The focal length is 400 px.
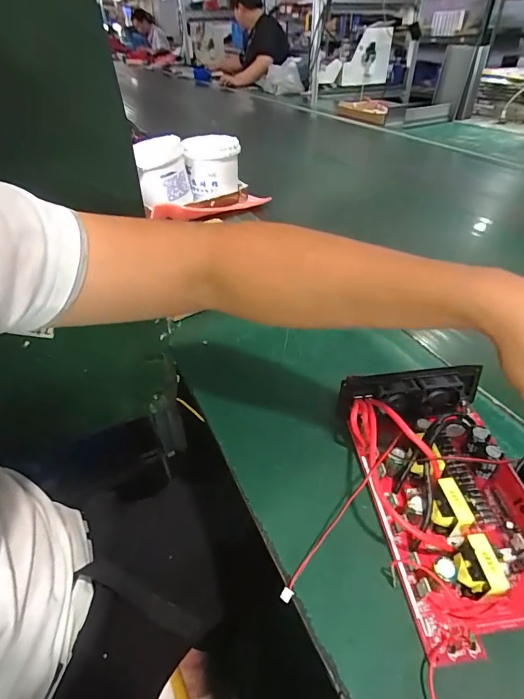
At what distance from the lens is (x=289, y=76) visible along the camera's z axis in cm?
223.3

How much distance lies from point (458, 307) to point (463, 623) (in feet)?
0.704

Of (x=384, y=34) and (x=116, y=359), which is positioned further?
(x=384, y=34)

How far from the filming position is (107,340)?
481mm

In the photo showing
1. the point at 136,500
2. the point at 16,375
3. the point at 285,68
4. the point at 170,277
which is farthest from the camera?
the point at 285,68

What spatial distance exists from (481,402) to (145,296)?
0.360m

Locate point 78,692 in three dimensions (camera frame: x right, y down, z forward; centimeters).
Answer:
(-17.0, 31.8, 36.8)

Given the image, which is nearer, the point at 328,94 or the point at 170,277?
the point at 170,277

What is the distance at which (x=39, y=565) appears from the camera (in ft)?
1.198

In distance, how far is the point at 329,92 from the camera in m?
2.380

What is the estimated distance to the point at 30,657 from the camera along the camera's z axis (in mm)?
324

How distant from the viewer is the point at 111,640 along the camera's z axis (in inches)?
16.00

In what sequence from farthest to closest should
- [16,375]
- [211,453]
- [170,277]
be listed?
[211,453] → [16,375] → [170,277]

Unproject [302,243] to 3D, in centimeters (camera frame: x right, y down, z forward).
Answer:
(3.1, -8.2, 30.7)

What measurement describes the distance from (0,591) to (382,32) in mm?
2876

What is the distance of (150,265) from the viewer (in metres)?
0.310

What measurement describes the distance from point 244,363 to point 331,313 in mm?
207

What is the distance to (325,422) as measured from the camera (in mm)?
412

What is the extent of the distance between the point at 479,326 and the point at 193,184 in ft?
2.409

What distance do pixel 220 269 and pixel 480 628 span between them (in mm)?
315

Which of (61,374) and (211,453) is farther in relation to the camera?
(211,453)

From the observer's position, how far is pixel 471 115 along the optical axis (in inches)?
69.75

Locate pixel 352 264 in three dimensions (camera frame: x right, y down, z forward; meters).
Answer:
(0.067, -0.063, 0.295)
